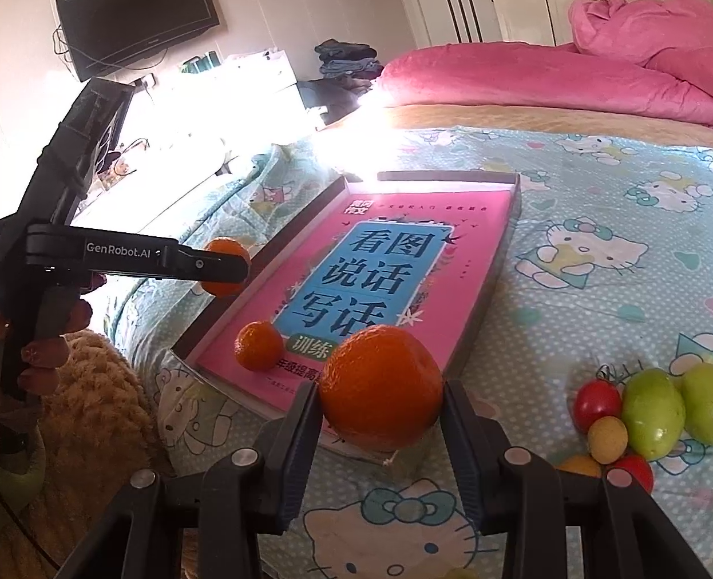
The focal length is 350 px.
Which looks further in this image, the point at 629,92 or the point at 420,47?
the point at 420,47

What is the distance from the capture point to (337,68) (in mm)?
1929

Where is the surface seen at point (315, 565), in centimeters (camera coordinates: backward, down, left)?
(-15.7, 15.9, 2.7)

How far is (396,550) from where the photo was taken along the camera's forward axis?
0.475 feet

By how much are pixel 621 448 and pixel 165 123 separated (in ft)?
5.25

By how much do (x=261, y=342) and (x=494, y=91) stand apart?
72.6 centimetres

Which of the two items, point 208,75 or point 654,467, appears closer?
point 654,467

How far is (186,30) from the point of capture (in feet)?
3.90

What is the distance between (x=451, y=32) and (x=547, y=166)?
10.535 feet

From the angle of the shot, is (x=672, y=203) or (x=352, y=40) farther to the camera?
(x=352, y=40)

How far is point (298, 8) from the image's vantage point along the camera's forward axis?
1738 millimetres

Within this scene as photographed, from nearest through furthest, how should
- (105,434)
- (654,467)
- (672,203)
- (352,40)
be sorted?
(654,467) < (105,434) < (672,203) < (352,40)

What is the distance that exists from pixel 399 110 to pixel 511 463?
34.39 inches

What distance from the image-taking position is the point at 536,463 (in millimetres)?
66

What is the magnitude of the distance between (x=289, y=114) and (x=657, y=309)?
5.490 ft

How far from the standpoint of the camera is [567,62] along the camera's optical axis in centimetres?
56.9

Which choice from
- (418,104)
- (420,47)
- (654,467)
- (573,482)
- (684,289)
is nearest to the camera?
(573,482)

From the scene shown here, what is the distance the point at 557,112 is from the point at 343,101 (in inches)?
53.19

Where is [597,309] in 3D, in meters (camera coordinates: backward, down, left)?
(-0.211, 0.013, -0.174)

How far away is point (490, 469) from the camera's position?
0.07m

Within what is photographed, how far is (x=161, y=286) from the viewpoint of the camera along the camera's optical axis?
43.2 cm

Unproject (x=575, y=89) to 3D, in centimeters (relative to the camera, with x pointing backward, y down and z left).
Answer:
(-53.4, -42.1, -44.2)

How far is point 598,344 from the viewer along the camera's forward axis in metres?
0.19
